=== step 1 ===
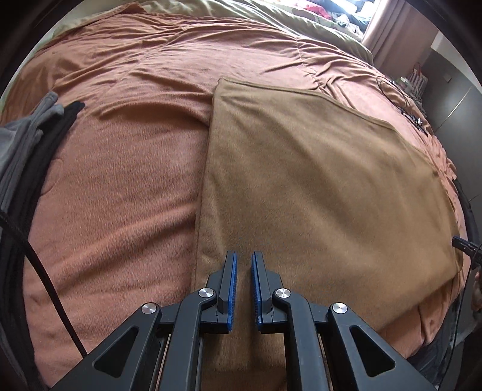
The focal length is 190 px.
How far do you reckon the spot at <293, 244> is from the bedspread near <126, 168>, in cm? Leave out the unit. 15.8
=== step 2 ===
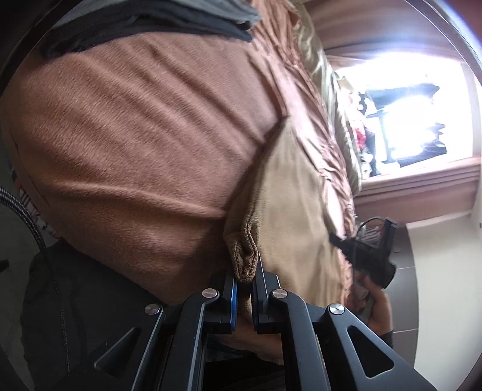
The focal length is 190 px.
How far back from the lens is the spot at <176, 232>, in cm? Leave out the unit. 10.7
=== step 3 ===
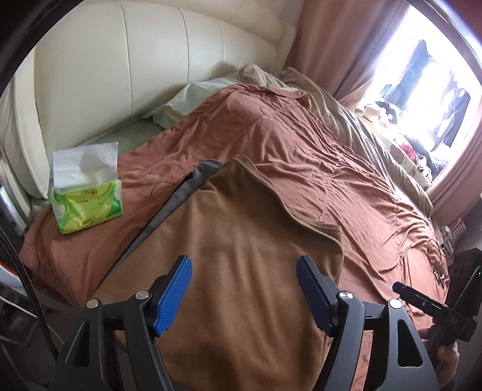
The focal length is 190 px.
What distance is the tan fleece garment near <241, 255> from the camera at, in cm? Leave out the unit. 23.7
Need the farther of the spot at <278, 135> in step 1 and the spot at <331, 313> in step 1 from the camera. spot at <278, 135> in step 1
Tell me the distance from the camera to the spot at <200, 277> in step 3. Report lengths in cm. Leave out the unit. 19.7
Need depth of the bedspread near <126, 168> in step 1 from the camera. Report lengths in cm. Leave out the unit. 14.6
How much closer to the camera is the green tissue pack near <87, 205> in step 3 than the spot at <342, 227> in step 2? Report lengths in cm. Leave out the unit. 60.7
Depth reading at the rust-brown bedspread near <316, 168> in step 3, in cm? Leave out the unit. 61.4
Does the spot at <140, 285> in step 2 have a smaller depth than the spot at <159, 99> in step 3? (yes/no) Yes.
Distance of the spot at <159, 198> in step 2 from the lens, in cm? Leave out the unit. 9.9
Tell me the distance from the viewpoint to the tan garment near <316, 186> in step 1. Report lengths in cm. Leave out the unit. 16.1
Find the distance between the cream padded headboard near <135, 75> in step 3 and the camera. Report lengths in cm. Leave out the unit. 31.3
